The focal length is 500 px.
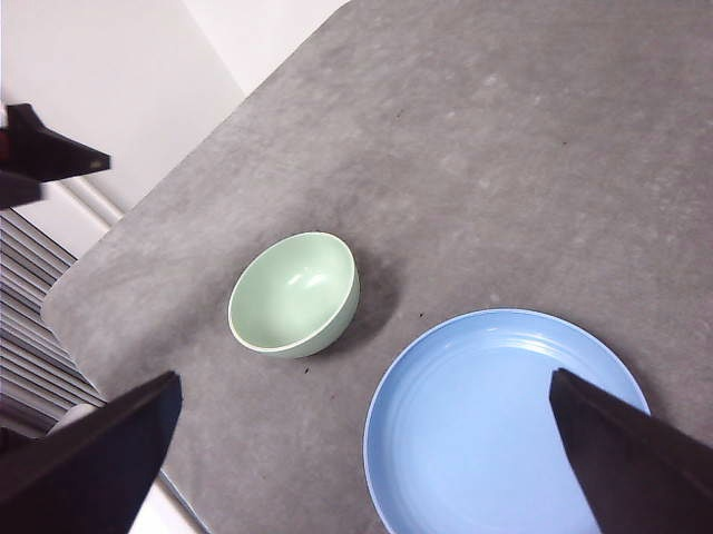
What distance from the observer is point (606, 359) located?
1.168 feet

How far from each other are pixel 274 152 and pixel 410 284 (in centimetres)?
35.3

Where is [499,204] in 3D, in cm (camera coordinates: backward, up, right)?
(-51.0, 6.3, 13.6)

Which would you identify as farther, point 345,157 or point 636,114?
point 345,157

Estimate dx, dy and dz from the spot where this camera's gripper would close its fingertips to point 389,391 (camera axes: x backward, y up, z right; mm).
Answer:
(-286, -73, 19)

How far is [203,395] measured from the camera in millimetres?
515

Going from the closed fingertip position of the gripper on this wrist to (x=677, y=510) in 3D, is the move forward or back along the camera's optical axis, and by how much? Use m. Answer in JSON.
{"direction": "back", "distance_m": 0.044}

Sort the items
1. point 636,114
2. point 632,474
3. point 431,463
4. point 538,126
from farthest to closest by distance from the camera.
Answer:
point 538,126 > point 636,114 > point 431,463 > point 632,474

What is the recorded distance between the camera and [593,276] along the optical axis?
0.423 meters

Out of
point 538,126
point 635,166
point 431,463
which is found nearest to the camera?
point 431,463

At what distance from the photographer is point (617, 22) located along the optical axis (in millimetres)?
608

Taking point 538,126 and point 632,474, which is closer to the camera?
point 632,474

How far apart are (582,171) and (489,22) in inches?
13.56

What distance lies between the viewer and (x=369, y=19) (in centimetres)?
88.0

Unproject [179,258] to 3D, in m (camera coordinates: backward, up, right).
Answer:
(-0.673, 0.009, -0.248)

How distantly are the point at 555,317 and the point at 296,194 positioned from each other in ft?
1.265

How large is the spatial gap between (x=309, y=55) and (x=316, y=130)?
0.238 m

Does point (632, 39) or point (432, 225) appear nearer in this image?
point (432, 225)

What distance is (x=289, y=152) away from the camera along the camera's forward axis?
0.723 metres

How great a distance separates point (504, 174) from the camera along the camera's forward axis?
20.99 inches

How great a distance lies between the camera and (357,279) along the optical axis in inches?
18.44

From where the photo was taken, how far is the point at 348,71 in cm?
80.0

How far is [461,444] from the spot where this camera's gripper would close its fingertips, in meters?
0.286

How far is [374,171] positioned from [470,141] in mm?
120

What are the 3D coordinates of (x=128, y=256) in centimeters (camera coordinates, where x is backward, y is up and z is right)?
(-72.2, 1.3, -33.9)

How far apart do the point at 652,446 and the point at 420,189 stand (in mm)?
500

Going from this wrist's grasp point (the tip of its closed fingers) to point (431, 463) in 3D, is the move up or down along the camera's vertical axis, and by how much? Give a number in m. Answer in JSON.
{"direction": "down", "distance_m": 0.119}
